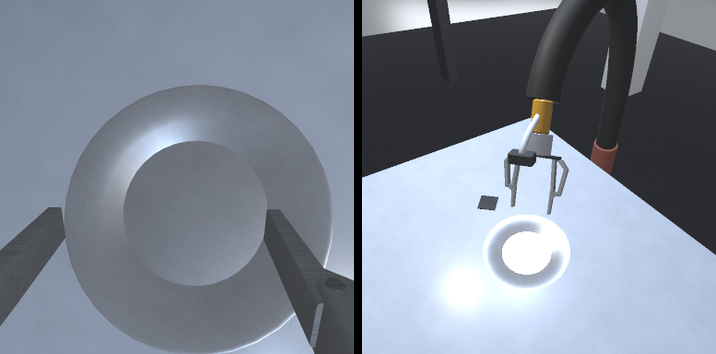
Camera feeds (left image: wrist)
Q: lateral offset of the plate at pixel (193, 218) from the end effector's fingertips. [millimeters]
14 mm to the right
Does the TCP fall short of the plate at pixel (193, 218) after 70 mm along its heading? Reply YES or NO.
YES
